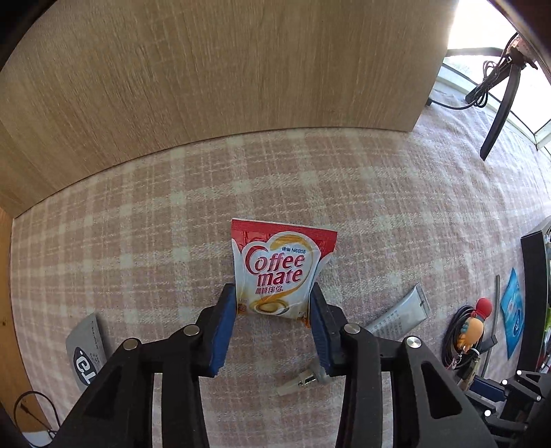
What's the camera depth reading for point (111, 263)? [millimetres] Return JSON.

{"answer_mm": 154}

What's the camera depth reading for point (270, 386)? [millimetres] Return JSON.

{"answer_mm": 129}

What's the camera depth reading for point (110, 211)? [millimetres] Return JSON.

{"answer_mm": 165}

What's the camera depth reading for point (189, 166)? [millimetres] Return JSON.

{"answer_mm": 174}

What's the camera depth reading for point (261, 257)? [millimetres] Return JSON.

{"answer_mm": 117}

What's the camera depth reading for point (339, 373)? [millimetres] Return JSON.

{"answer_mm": 67}

